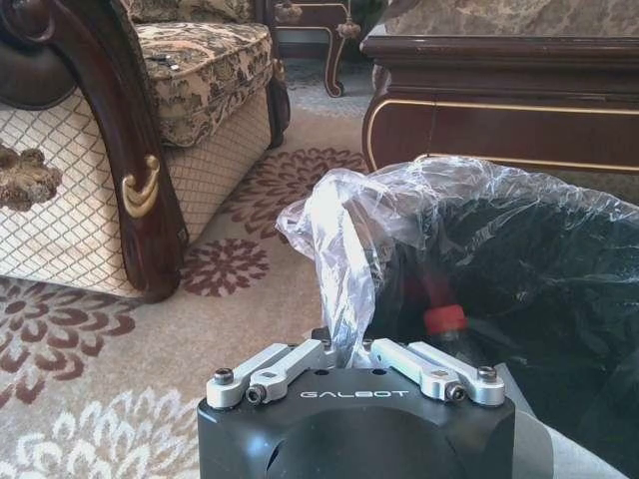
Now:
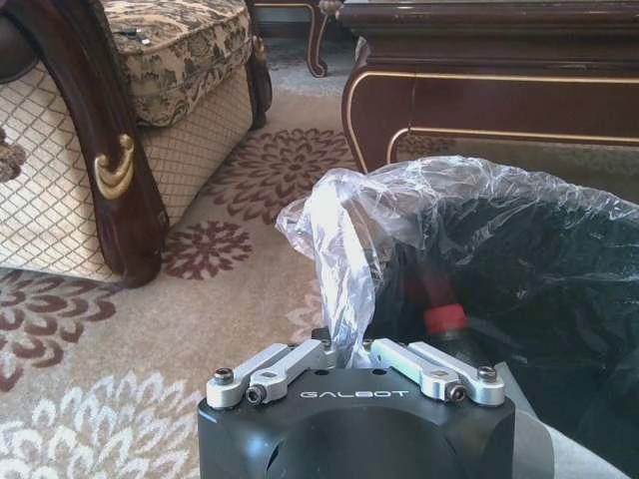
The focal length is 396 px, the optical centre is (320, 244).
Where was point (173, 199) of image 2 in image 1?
[193, 216]
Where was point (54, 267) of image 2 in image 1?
[78, 282]
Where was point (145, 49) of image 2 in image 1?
[174, 74]
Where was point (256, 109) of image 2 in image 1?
[274, 129]
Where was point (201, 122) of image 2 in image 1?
[222, 142]
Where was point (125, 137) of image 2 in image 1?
[151, 157]
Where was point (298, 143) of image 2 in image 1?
[314, 162]
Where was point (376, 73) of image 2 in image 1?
[397, 101]
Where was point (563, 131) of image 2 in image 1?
[582, 160]
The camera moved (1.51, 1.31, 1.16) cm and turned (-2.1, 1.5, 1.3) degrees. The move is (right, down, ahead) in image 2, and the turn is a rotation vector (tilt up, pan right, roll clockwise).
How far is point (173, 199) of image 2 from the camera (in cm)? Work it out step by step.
Match in image 1: (193, 216)
Lens distortion: small
With the camera's turn undone = (193, 216) rotated by (2.1, -1.5, -1.3) degrees = (180, 204)
Parallax in x = 180 - 173 = 7 px, too small to triangulate
Estimated depth ≈ 93.6 cm
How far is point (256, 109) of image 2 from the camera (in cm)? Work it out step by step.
Match in image 1: (274, 129)
Lens distortion: small
With the camera's turn undone = (274, 129) rotated by (2.1, -1.5, -1.3) degrees = (260, 114)
Parallax in y = 114 - 109 = 5 px, too small to triangulate
Estimated depth ≈ 139.4 cm
